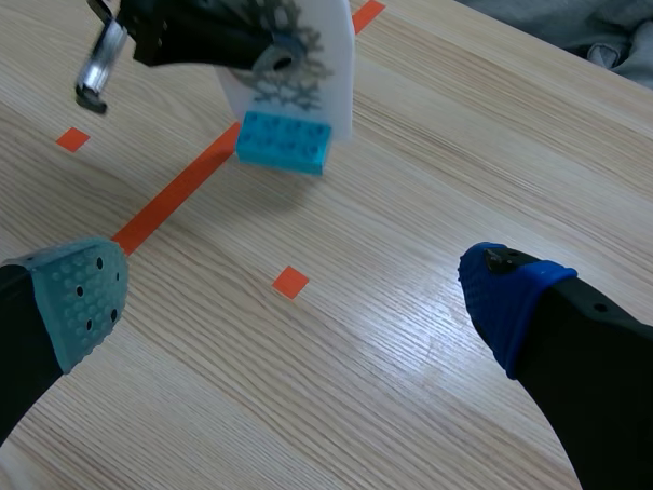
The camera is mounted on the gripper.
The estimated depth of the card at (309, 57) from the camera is 25 cm.
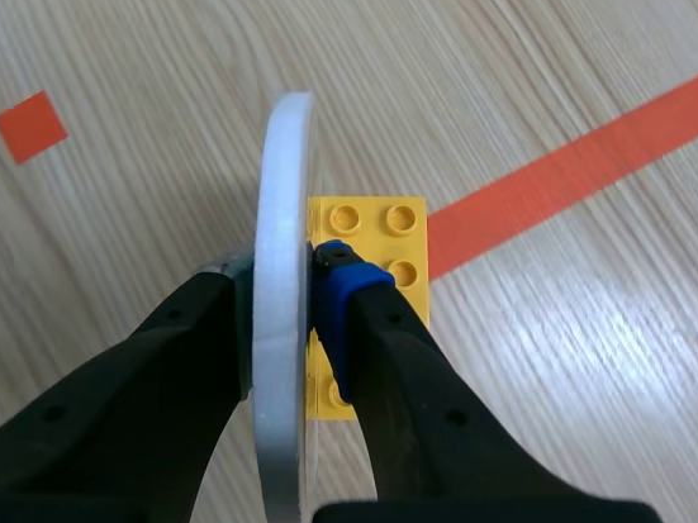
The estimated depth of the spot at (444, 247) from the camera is 17 cm.
